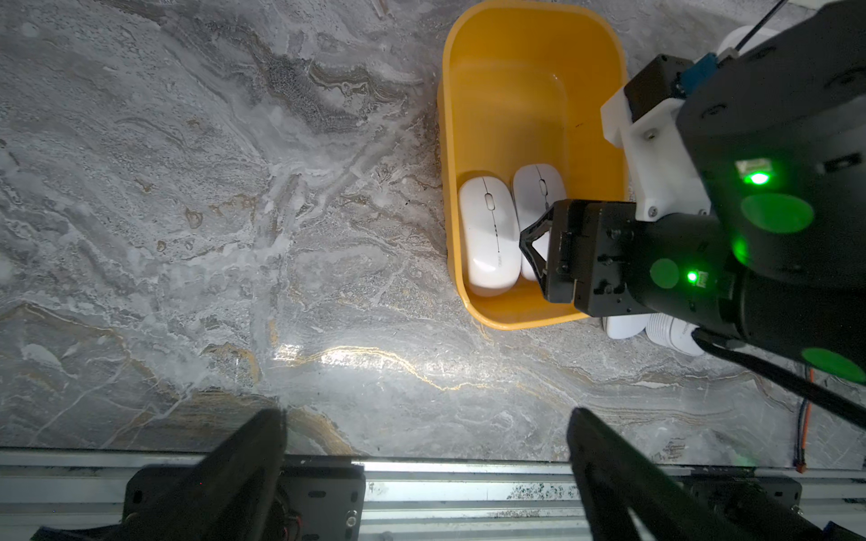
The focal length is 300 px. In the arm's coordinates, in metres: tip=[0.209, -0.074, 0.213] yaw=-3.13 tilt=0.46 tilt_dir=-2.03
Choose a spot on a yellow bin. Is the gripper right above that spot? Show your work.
Yellow bin: pixel (515, 93)
Going straight down, the gripper lands at: (381, 300)
Error right in the picture ≈ 0.137 m
Error up in the picture ≈ 0.193 m
Picture right, in the arm's axes = (cos(yaw), sin(yaw)) = (cos(-3.13), sin(-3.13)) = (-1.000, -0.012)
Picture up, in the arm's axes = (-sin(yaw), cos(yaw)) = (0.012, -1.000)
Move = error right × picture right + error up × picture up = 0.137 × (-1.000, -0.012) + 0.193 × (0.012, -1.000) = (-0.135, -0.195) m
Goal = tip + move = (0.209, -0.074) + (-0.135, -0.195) = (0.074, -0.269) m
Distance to move = √((-0.135)² + (-0.195)²) = 0.237 m
Lined up (within 0.02 m)? 0.237 ≥ 0.02, so no
